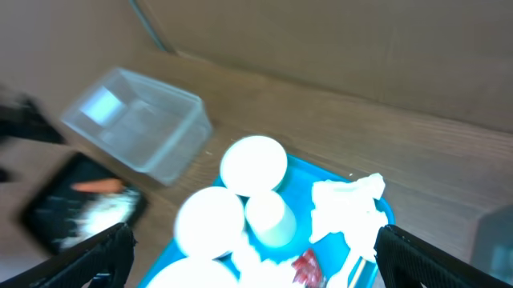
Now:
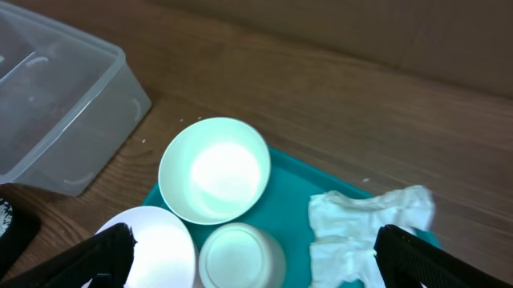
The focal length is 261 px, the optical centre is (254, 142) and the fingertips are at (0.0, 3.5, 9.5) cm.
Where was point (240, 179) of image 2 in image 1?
[268, 173]
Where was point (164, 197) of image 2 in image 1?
[224, 181]
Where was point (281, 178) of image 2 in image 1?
[295, 173]
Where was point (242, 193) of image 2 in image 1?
[270, 180]
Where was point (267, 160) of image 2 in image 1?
[285, 161]
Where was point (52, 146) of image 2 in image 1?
[162, 155]
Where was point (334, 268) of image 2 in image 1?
[325, 223]
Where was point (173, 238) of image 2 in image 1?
[230, 203]
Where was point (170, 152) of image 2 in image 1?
[226, 157]
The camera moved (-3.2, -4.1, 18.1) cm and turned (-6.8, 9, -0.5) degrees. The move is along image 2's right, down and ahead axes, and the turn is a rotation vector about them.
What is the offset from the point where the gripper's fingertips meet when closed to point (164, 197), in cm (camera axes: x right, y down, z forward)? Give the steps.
Match in image 1: (224, 181)
Lens distortion: small
Without the rotation = (224, 181) rotated by (6.8, -9, 0.5) degrees = (182, 150)
Disparity in y = 150 - 197 = -47 px
Pixels from centre = 150 - 142 = 8 px
Depth = (focal length * move down - pixels from centre * move ahead) / disparity = (261 * (-4.1) - 8 * 18.1) / (-47) = (-1070.1 - 144.8) / (-47) = -1214.9 / (-47) = 25.8 cm
Right of the camera = (x - centre x) * depth / focal length = (164 - 254) * 25.8 / 261 = -8.9 cm
Down from the camera = (y - centre y) * depth / focal length = (197 - 142) * 25.8 / 261 = 5.4 cm
From the fingertips = (right, down, depth) - fingertips = (-8.9, 5.4, 25.8) - (0.0, 3.5, 9.5) = (-8.9, 1.9, 16.3) cm
Is that point where the fingertips would close? no
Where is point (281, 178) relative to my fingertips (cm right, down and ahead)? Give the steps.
Match in image 1: (295, 173)
Lens distortion: small
Without the rotation = (295, 173) rotated by (6.8, -9, 0.5) degrees = (253, 142)
Disparity in y = 142 - 178 = -36 px
Pixels from centre = 142 - 142 = 0 px
Depth = (focal length * move down - pixels from centre * move ahead) / disparity = (261 * (-4.1) - 0 * 18.1) / (-36) = (-1070.1 - 0) / (-36) = -1070.1 / (-36) = 29.7 cm
Right of the camera = (x - centre x) * depth / focal length = (281 - 254) * 29.7 / 261 = 3.1 cm
Down from the camera = (y - centre y) * depth / focal length = (178 - 142) * 29.7 / 261 = 4.1 cm
From the fingertips = (right, down, depth) - fingertips = (3.1, 4.1, 29.7) - (0.0, 3.5, 9.5) = (3.1, 0.6, 20.2) cm
Is that point where the fingertips would close? no
